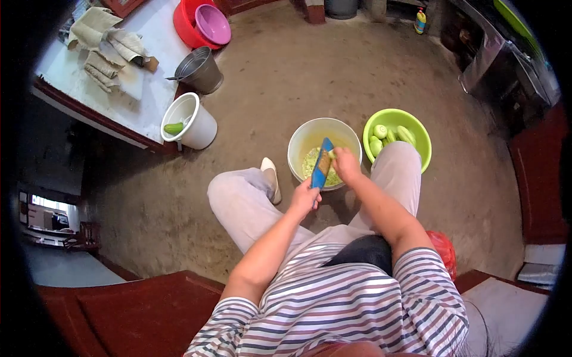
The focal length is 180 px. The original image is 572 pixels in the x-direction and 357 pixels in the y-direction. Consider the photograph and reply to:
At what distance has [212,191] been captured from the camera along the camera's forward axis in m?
0.442

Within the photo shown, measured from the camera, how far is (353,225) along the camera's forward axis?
0.502 meters

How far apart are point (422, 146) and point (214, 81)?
4.311 feet

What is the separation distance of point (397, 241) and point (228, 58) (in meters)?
1.693

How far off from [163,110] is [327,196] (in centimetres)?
106.2

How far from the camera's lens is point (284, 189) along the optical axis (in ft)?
2.764

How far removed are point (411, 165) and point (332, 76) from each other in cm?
85.9

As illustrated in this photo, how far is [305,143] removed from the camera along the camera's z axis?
70.3 centimetres

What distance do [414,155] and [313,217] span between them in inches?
20.93

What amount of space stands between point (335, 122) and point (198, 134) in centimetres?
65.7

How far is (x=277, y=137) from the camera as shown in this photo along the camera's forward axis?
0.935 metres

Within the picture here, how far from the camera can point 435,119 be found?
77.2 centimetres

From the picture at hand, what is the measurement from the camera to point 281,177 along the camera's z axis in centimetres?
85.6

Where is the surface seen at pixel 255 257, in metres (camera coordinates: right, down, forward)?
(-0.086, 0.167, 0.359)

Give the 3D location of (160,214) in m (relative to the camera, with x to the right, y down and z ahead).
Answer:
(-0.958, 0.250, 1.028)

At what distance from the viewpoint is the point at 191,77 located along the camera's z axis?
0.967 meters

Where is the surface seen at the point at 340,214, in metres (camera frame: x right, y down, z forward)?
(0.211, 0.164, 0.821)

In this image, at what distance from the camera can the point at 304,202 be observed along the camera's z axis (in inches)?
17.33
